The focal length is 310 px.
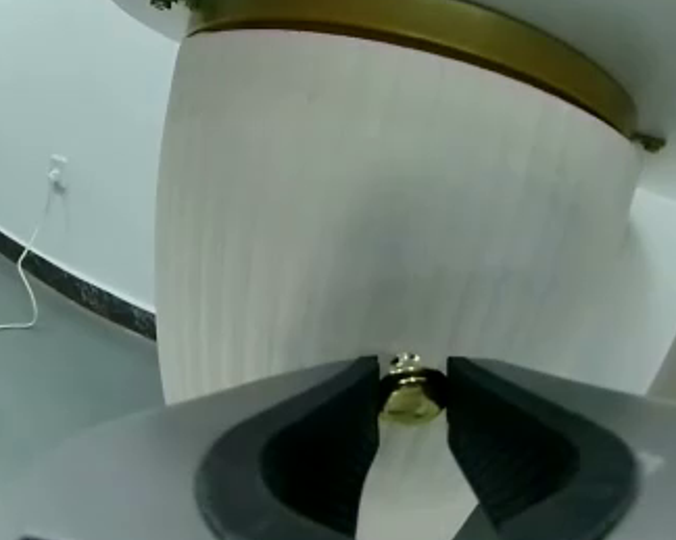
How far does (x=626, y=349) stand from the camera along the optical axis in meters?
0.573

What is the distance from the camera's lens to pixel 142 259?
0.879 m

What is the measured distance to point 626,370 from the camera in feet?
1.884

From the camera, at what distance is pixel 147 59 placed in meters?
0.706

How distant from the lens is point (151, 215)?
82.2cm

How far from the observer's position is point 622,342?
0.578 metres

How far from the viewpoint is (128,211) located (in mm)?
841

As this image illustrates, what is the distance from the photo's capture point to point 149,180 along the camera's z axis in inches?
31.33
